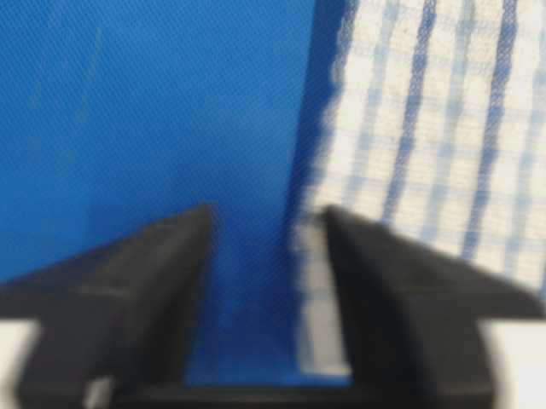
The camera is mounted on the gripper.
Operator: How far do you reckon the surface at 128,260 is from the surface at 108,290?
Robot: Going straight from the surface at 128,260 to the surface at 108,290 covers 0.6in.
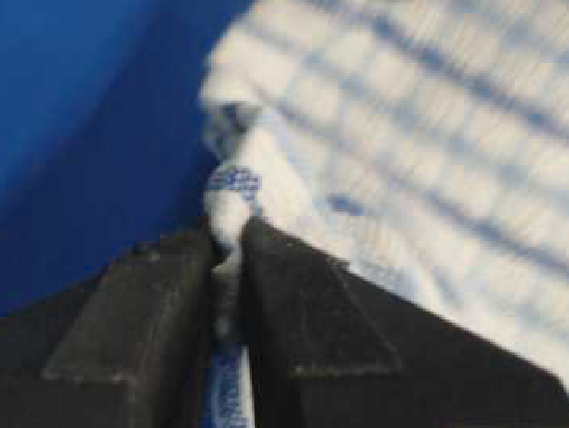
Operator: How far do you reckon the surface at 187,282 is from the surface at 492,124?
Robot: Going straight from the surface at 187,282 to the surface at 492,124 covers 4.4in.
